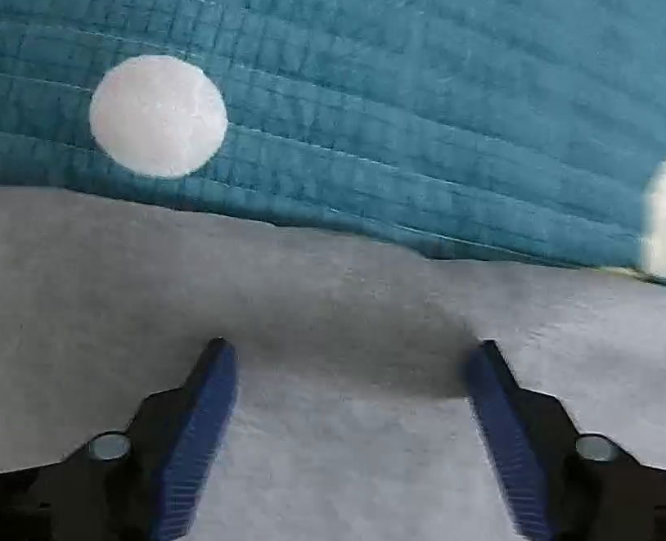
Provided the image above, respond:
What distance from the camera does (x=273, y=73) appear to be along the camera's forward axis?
148mm

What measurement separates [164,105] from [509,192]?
0.393 ft

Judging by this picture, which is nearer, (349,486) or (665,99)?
(349,486)

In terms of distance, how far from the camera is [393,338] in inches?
5.30

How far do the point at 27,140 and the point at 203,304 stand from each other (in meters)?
0.08

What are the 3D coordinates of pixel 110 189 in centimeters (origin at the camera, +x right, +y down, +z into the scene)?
(-6.8, -2.4, 14.3)

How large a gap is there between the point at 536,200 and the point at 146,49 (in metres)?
0.14

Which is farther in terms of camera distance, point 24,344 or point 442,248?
point 442,248

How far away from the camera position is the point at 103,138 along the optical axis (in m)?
0.14

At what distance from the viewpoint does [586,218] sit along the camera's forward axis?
0.18m

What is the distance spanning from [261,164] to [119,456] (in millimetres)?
99

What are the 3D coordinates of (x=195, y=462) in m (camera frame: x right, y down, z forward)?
(-0.026, 0.037, 0.089)

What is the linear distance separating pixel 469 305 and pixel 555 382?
0.128 ft

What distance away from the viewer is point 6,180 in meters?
0.14

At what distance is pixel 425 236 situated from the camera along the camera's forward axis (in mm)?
165

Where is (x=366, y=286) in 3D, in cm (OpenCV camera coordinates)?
(0.9, 0.4, 13.6)

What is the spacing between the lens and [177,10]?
139 millimetres

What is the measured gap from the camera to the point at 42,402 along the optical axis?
11.4 centimetres

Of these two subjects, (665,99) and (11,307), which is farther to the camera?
(665,99)

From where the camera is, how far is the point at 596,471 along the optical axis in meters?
0.07

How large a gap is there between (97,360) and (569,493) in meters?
0.11
